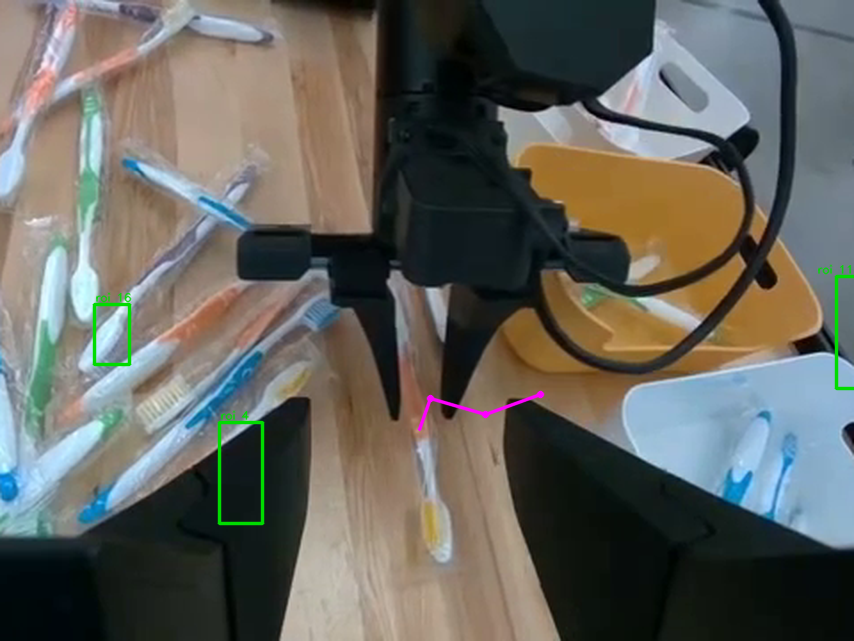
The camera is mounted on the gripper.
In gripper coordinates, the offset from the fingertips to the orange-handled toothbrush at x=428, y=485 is 1 in to the right, 5 in down and 7 in forward.
